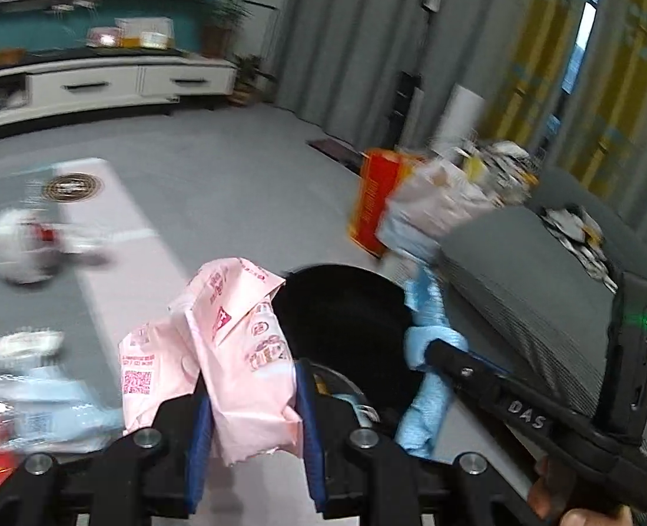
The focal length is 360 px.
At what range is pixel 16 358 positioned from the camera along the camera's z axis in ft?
0.570

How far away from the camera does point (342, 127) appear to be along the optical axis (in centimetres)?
231.3

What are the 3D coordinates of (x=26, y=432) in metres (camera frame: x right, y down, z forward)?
(-0.179, 0.106, 0.149)

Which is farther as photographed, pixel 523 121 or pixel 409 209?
pixel 523 121

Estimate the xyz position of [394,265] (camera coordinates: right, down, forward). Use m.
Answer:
(0.230, 0.008, 1.151)

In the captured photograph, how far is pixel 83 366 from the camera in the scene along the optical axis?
0.759 ft

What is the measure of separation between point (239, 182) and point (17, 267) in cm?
124.8

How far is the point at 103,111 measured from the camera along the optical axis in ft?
4.992

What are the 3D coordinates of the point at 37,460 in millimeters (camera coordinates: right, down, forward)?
(-59, 43, 50)

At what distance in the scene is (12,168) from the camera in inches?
40.53

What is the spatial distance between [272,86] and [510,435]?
8.668 ft

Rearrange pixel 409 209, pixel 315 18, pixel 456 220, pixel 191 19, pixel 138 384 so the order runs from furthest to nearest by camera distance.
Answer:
pixel 315 18 > pixel 191 19 > pixel 409 209 > pixel 456 220 > pixel 138 384

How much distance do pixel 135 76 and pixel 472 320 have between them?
72.80 inches

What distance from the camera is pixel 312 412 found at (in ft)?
0.296

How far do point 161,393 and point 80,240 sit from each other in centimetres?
25.8

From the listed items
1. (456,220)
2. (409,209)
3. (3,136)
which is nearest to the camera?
(456,220)

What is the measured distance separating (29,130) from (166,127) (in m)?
0.740

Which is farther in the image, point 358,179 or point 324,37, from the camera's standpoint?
point 324,37

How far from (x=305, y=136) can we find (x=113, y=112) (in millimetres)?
1164

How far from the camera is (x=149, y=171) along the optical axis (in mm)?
1300

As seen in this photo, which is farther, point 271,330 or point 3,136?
point 3,136

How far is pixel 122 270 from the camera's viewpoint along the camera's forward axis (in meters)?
0.324

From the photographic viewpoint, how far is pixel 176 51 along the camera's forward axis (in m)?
1.694
